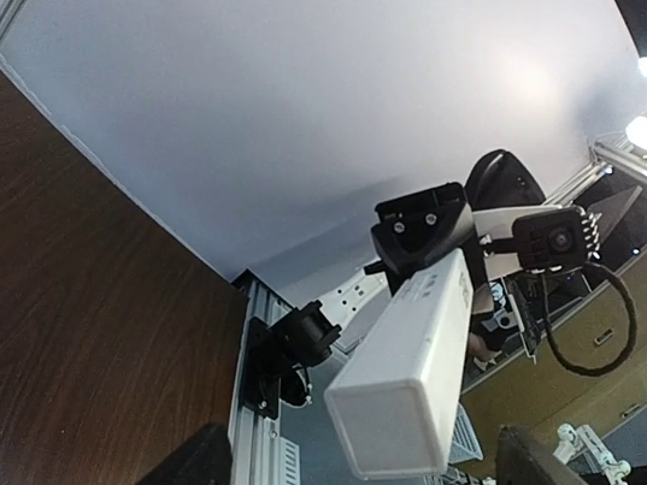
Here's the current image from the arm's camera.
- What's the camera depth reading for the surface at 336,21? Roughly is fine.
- 23 inches
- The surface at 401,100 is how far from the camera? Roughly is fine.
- 26 inches
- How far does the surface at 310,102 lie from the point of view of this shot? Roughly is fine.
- 26 inches
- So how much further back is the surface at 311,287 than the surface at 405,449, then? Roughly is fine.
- 30 inches
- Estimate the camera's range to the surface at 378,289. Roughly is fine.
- 24 inches
